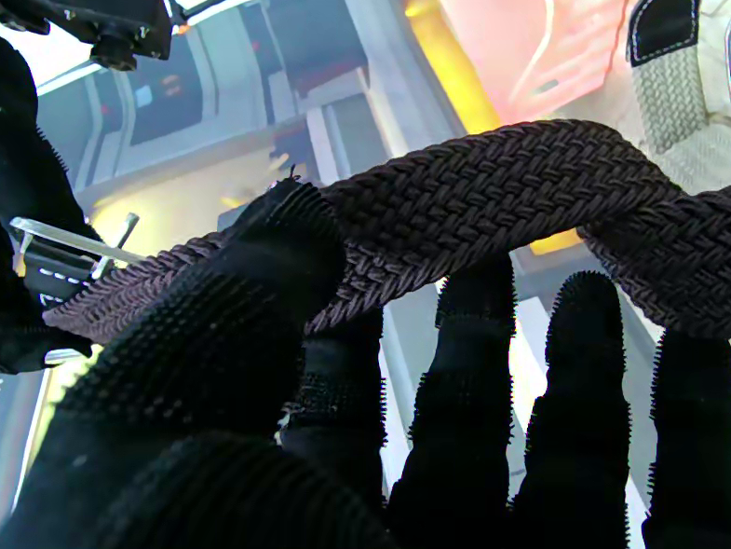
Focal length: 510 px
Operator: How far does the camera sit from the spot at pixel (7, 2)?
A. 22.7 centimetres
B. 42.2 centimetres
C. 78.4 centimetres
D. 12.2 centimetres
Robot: A. 22.7 centimetres
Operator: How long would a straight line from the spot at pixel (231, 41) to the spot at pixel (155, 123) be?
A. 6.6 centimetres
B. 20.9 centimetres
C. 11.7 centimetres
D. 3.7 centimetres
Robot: B. 20.9 centimetres
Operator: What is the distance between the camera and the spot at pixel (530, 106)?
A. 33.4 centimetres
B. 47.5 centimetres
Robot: A. 33.4 centimetres
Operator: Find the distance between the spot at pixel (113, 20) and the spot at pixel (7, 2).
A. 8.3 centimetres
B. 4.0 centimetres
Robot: B. 4.0 centimetres
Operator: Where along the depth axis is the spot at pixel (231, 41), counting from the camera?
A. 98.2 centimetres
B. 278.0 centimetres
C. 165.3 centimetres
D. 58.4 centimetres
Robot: A. 98.2 centimetres
